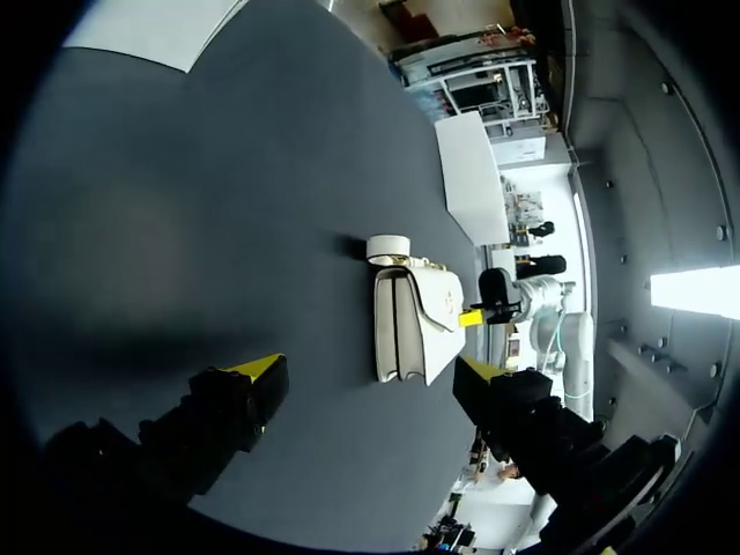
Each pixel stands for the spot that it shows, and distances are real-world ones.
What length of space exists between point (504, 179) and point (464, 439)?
5.782 m

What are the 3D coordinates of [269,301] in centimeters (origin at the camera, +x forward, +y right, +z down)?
(17.0, -7.4, 1.9)

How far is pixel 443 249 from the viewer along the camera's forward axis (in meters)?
0.531

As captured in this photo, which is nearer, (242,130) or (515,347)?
(242,130)

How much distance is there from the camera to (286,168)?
0.613ft

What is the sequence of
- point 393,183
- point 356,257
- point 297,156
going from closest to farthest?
point 297,156 < point 356,257 < point 393,183

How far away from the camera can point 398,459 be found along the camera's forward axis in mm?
310

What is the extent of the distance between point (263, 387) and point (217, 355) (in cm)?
7.8

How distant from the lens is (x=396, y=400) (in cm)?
31.2

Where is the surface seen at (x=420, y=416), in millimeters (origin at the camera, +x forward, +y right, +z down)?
(382, 91, 255)

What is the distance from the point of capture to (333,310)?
0.226 metres

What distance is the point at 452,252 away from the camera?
1.966ft

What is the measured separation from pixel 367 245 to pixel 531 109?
4477 mm

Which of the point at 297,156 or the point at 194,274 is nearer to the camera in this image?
the point at 194,274

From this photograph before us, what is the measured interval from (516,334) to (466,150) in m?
4.674

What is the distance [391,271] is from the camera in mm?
263

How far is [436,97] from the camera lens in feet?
9.279
